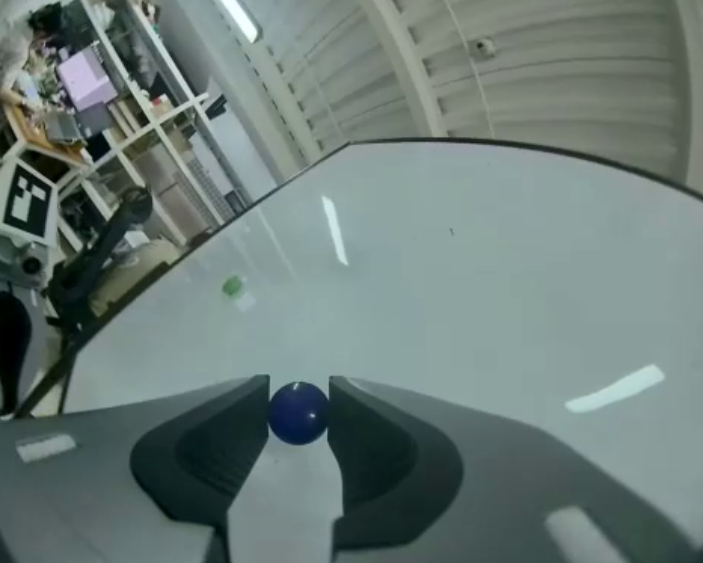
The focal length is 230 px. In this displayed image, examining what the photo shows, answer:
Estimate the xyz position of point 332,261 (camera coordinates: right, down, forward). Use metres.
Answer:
(-0.021, -0.022, 0.254)

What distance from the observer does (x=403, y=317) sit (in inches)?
7.23

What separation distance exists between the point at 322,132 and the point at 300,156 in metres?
0.64

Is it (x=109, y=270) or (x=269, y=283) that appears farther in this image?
(x=109, y=270)

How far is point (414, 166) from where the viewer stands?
0.37 metres

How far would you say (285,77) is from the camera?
6.143 ft

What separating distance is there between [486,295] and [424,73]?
174.9 cm

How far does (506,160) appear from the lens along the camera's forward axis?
307 mm

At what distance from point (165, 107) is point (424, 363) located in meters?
2.51

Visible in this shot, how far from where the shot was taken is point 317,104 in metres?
1.96

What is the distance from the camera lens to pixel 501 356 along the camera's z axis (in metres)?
0.14

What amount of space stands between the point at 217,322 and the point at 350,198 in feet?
0.87

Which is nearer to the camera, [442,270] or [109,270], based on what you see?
[442,270]

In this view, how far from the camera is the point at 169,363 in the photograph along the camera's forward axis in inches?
8.15

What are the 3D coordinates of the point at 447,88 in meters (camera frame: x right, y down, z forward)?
(0.693, -1.248, 1.214)

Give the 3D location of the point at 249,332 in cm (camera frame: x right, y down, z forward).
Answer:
(-10.1, 5.3, 21.2)

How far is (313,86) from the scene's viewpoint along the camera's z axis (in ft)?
5.90

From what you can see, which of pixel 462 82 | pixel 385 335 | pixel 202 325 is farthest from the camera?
pixel 462 82

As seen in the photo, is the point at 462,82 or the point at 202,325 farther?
the point at 462,82

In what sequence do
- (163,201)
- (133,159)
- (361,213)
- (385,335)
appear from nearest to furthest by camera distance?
(385,335) < (361,213) < (133,159) < (163,201)

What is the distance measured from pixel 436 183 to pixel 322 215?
0.17 meters

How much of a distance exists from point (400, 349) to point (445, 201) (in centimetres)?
20.1

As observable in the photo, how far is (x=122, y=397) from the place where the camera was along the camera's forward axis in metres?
0.18
